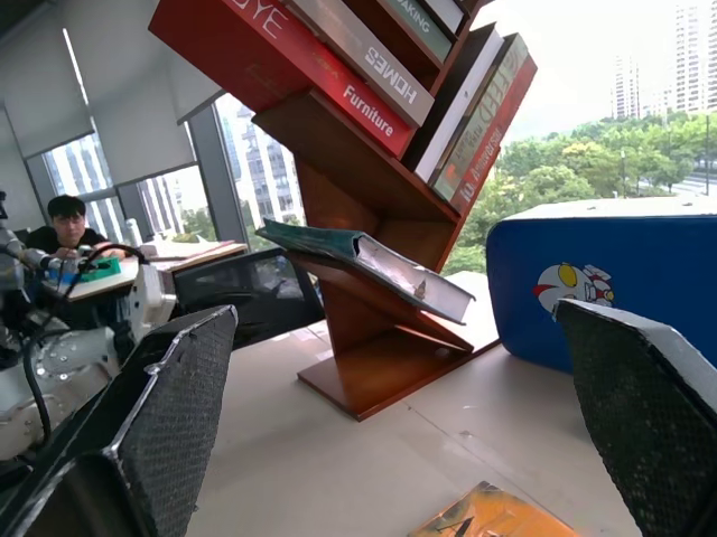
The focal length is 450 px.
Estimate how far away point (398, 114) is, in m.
0.419
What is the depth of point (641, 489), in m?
0.072
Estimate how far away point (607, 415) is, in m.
0.081
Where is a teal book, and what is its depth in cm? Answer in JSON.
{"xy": [417, 284], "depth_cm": 39.5}
